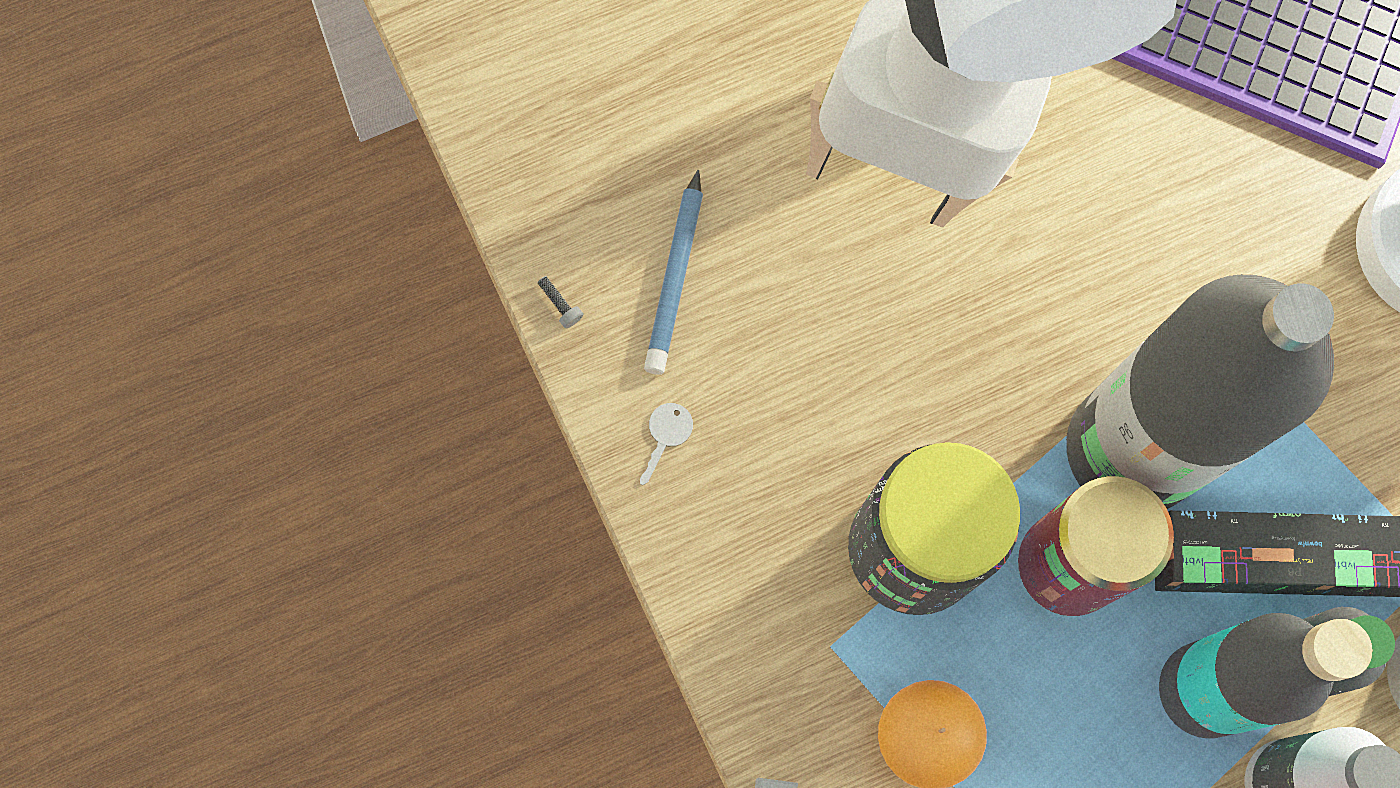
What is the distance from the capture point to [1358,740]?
109.7 centimetres

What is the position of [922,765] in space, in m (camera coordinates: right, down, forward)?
(0.130, 0.217, 1.146)

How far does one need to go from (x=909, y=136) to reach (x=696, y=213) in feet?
1.437

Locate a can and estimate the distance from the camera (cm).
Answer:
(1096, 546), 111.1 cm

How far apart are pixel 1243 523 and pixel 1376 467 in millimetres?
121

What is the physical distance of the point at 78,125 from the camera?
2.113 m

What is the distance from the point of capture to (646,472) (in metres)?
1.232

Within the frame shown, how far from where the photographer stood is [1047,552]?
114.8 centimetres

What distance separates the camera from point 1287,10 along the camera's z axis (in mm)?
1313

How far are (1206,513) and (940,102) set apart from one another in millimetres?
494

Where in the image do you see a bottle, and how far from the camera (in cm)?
[1260, 673], 105.8 cm

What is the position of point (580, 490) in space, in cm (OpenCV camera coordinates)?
(-12.5, 10.1, 204.5)

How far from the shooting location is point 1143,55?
1304mm

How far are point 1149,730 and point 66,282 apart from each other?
1320mm

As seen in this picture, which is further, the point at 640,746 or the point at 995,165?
the point at 640,746

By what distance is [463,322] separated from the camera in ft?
6.830

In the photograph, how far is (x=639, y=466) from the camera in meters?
1.235

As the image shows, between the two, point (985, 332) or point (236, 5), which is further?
point (236, 5)
